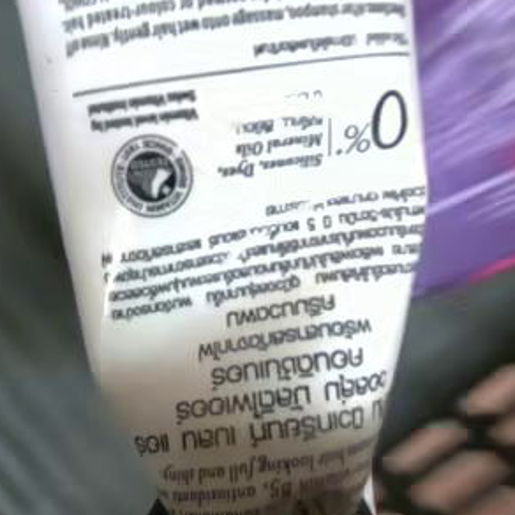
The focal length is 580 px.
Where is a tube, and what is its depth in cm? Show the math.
Pixel: (242, 242)
Opposite edges: (75, 280), (419, 251)
Apparent size = sqrt((419 - 75)**2 + (280 - 251)**2) = 345 px
Physical size ~ 4.4 cm
Distance = focal length * physical size / apparent size = 580 * 4.4 / 345 = 7.4 cm
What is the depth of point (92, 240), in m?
0.071
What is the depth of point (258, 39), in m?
0.070
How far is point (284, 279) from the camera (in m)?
0.070
